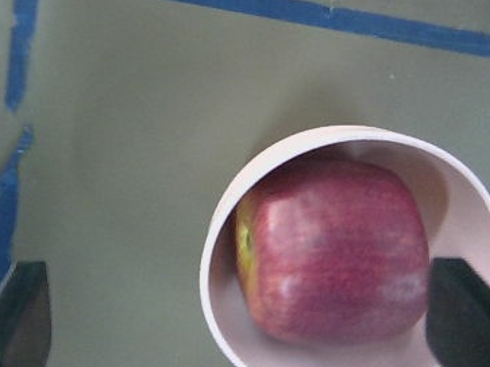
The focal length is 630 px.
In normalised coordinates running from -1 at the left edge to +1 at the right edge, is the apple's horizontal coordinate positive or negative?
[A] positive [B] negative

A

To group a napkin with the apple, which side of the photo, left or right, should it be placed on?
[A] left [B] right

B

